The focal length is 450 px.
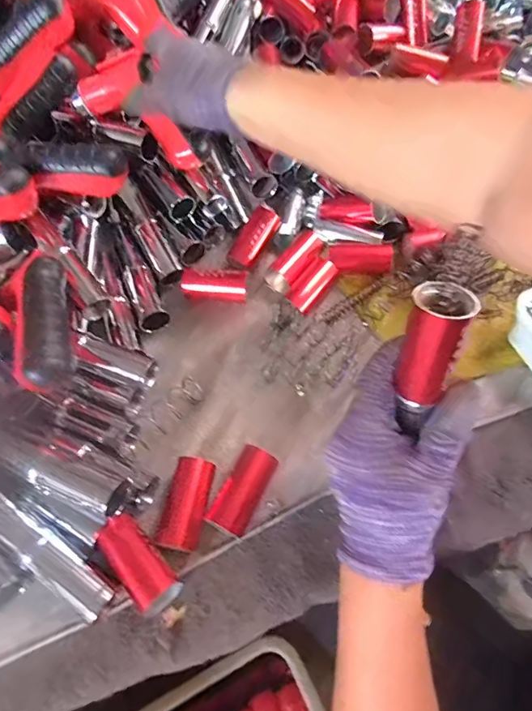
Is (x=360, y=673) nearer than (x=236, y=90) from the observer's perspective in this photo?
Yes

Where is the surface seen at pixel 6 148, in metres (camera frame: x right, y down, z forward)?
(-0.216, -0.172, 0.375)

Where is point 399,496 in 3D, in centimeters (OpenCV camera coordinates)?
(7.4, 7.8, 25.1)

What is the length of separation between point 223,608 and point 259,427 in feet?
0.430

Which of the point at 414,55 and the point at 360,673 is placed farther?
the point at 414,55

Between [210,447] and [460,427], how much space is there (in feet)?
0.640

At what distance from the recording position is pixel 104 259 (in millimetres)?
448

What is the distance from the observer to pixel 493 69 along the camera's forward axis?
49.0 cm

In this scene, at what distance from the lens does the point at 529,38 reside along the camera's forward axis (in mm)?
543

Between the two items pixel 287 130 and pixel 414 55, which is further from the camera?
pixel 414 55

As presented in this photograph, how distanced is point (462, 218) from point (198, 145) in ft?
0.895

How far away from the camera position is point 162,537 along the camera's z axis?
31.0 cm

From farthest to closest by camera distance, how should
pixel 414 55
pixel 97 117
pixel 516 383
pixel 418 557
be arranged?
1. pixel 414 55
2. pixel 97 117
3. pixel 516 383
4. pixel 418 557

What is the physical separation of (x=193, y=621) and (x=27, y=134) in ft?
1.453

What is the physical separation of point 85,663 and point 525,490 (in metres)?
0.330

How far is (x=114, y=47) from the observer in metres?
0.502

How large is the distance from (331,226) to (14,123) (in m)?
0.313

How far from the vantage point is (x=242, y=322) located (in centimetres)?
42.2

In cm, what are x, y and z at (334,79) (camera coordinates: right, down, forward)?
(4.5, -18.0, 29.2)

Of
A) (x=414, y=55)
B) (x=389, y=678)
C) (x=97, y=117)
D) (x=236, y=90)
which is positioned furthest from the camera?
(x=414, y=55)

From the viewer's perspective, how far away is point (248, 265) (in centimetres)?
43.2

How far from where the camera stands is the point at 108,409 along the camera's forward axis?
1.217ft

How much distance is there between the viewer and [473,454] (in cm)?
34.9
